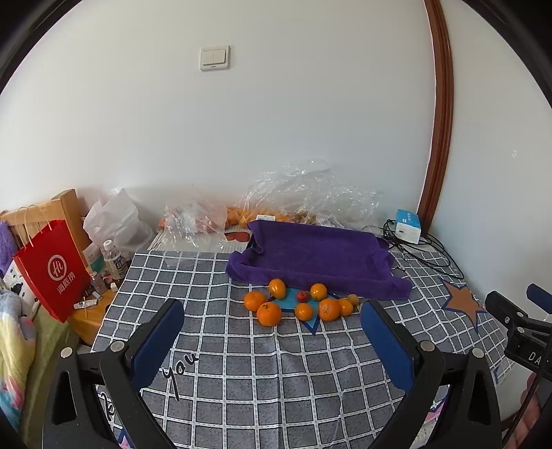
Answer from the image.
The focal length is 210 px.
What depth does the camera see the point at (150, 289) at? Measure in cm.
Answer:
38.7 centimeters.
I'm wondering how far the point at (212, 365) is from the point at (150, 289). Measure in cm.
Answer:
22.2 centimeters.
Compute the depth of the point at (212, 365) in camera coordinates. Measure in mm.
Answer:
268 millimeters.
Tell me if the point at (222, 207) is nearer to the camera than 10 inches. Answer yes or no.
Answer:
No.
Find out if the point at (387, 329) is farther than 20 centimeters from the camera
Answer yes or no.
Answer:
No.
